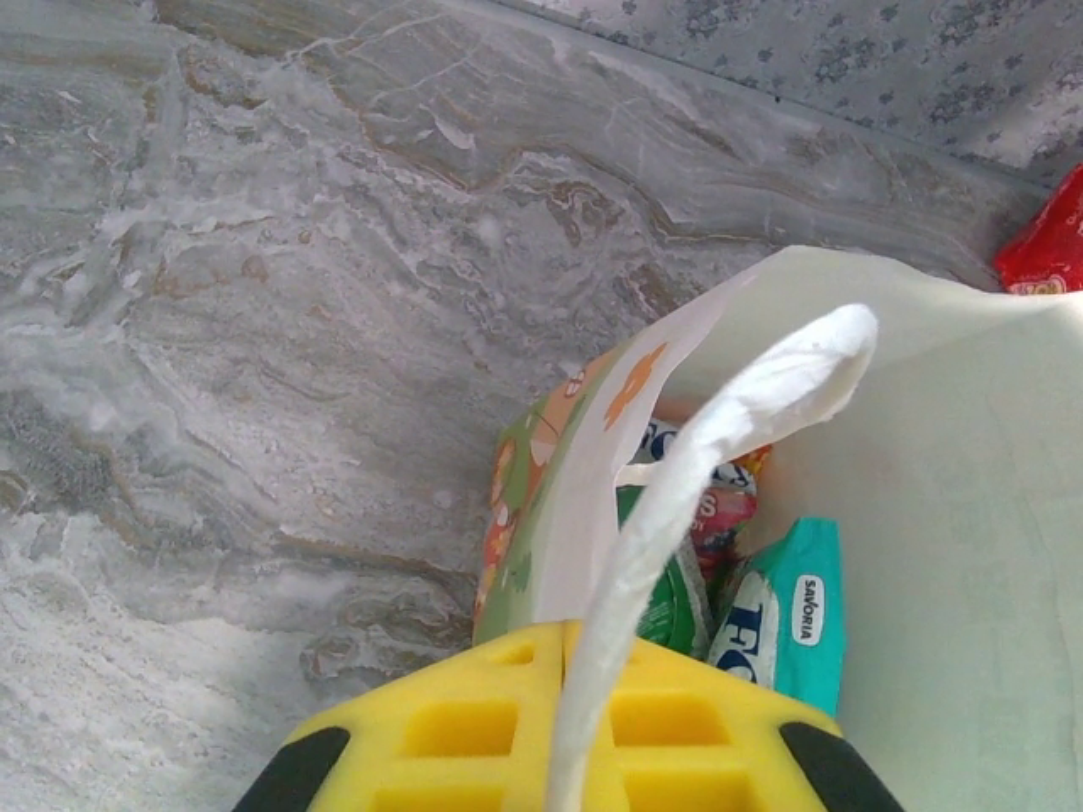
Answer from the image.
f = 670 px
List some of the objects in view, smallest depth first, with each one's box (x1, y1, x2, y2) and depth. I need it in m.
1. teal snack packet: [707, 518, 846, 716], 0.230 m
2. green snack packet: [616, 486, 709, 660], 0.252 m
3. red snack packet: [689, 487, 756, 584], 0.327 m
4. red snack packet: [993, 164, 1083, 294], 0.510 m

